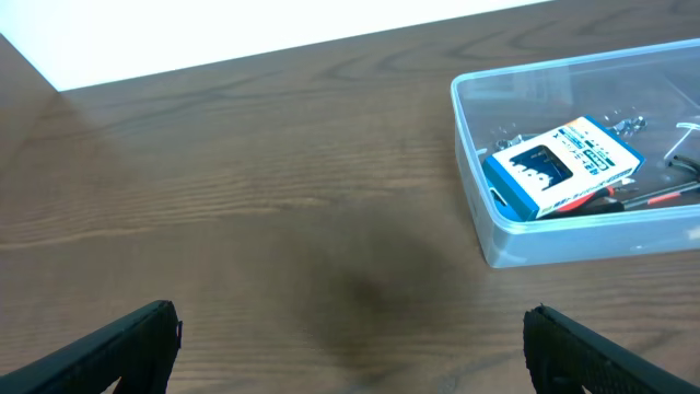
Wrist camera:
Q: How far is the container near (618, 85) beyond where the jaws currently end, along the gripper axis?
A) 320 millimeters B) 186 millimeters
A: A) 320 millimeters
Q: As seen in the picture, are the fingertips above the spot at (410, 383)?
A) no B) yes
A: B) yes
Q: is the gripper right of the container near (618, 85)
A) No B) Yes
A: A) No
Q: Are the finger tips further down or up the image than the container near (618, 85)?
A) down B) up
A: A) down
